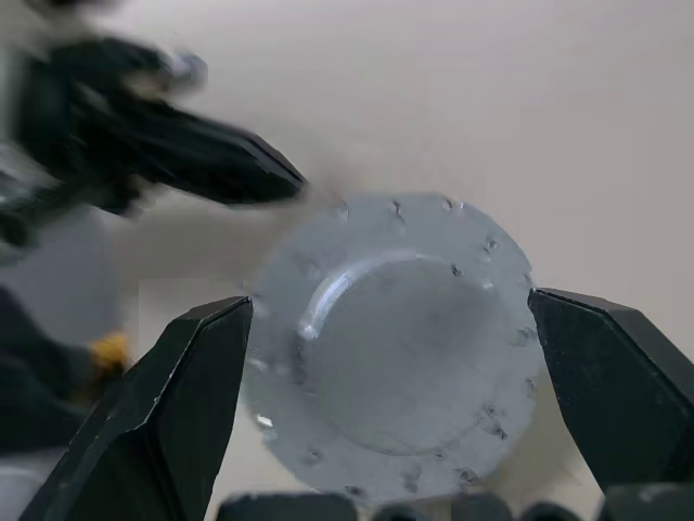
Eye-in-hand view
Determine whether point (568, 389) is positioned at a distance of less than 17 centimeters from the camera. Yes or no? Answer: Yes
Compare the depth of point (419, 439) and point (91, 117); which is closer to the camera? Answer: Point (419, 439)
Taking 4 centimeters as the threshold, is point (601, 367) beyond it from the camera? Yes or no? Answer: Yes
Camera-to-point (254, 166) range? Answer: 16.1 centimeters
